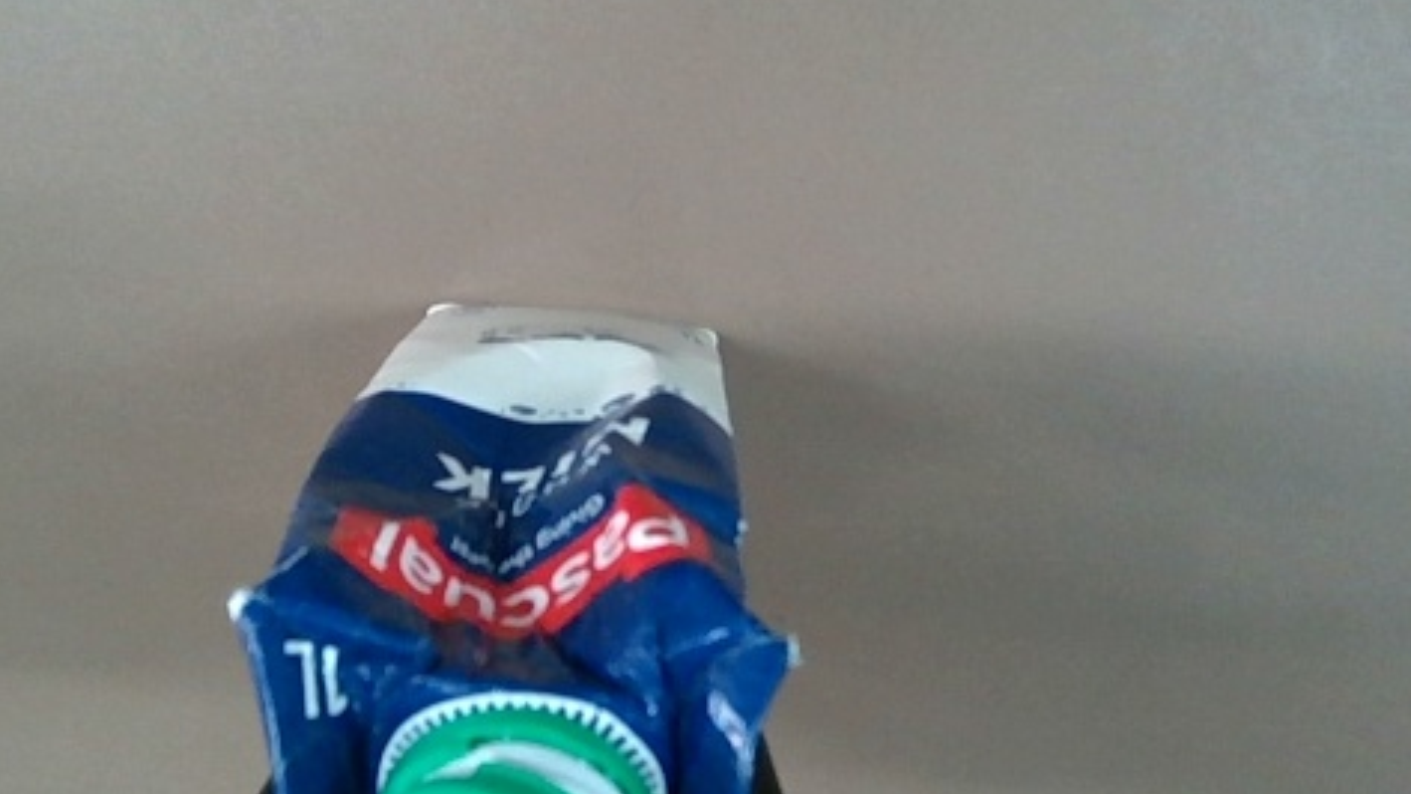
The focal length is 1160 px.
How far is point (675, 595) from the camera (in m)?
0.131
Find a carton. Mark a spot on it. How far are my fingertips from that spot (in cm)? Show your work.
Where the fingertips would meet: at (540, 792), depth: about 16.4 cm
Carton: at (520, 550), depth: about 15.6 cm
Forward = object depth - fingertip depth = 15.6 - 16.4 = -0.8 cm
Right of the fingertips: about -0.2 cm
Down from the fingertips: about -3.6 cm
Straight-line distance = sqrt(forward^2 + right^2 + down^2) = sqrt((-0.8)^2 + (-0.2)^2 + (-3.6)^2) = 3.7 cm
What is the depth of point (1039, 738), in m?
0.325
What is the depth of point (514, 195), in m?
0.295
